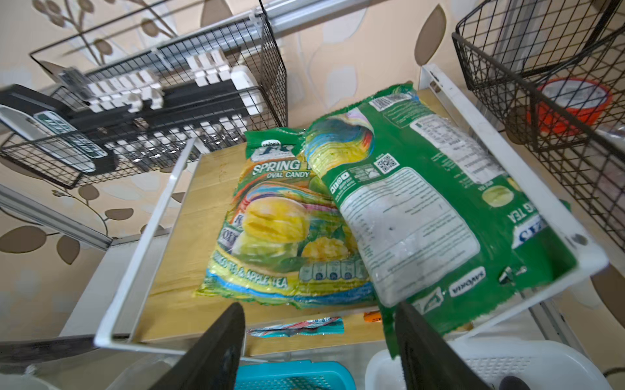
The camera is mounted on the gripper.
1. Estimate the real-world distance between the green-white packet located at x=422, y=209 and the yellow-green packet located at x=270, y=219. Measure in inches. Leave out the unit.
3.8
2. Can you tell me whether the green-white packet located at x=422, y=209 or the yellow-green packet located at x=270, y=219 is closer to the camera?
green-white packet
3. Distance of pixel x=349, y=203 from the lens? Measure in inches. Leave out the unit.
5.1
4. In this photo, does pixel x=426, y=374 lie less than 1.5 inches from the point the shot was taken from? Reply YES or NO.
NO
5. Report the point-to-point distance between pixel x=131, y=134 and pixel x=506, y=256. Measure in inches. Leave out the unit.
15.8
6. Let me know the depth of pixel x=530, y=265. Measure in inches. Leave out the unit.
4.6
